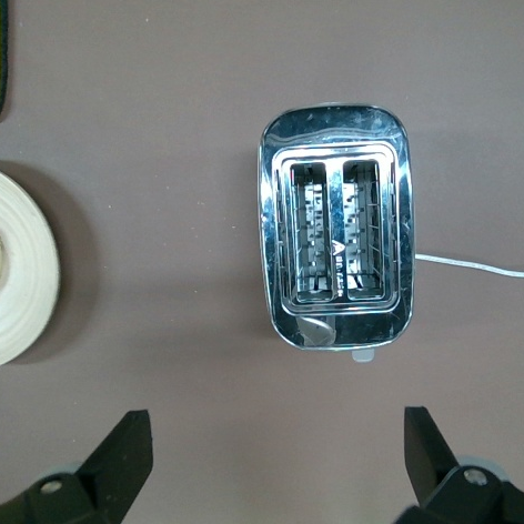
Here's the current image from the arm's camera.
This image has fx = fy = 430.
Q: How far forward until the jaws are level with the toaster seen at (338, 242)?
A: ~28.1cm
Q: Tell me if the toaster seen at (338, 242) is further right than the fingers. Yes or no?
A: yes
